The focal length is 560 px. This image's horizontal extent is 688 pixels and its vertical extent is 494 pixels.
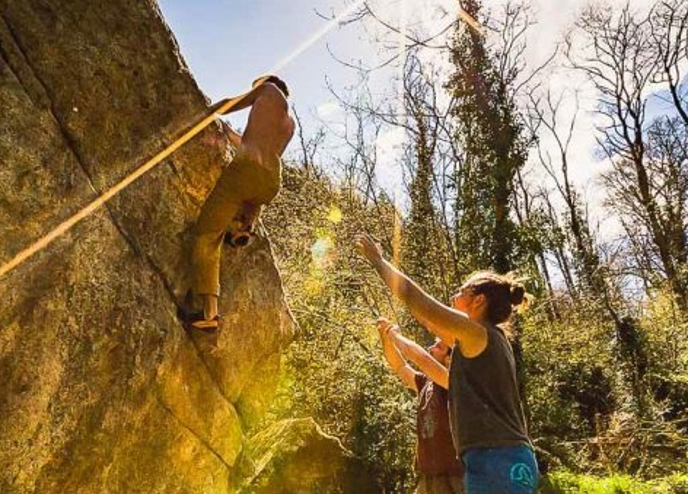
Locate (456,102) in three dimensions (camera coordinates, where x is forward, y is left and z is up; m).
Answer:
(13.45, -2.53, 3.24)

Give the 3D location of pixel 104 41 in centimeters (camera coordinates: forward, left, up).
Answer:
(411, 174, 147)

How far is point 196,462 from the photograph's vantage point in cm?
443

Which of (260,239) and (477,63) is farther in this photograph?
(477,63)

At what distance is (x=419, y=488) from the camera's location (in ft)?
14.9

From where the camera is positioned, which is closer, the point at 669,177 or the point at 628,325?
the point at 628,325

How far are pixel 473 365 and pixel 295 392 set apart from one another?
906 cm

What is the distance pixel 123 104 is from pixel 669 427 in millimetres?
9656

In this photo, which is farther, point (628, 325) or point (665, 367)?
point (628, 325)

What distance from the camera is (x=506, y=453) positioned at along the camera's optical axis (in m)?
3.04

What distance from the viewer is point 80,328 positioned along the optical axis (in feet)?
11.4

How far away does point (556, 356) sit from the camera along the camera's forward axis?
47.7ft

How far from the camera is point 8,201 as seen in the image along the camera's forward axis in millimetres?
3192

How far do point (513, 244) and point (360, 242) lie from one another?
29.6 ft

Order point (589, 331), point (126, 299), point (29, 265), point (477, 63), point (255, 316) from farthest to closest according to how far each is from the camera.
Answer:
point (589, 331)
point (477, 63)
point (255, 316)
point (126, 299)
point (29, 265)

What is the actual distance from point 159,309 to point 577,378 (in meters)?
13.1

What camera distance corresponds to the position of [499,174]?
1255 cm

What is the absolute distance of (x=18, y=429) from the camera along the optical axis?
3039mm

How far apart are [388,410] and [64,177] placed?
25.4 feet

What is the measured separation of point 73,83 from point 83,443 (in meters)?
2.40

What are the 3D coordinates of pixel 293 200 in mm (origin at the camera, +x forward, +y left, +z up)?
(16310, 1481, 1294)

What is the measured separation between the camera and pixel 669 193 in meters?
24.9

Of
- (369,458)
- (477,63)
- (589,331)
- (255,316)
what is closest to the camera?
(255,316)
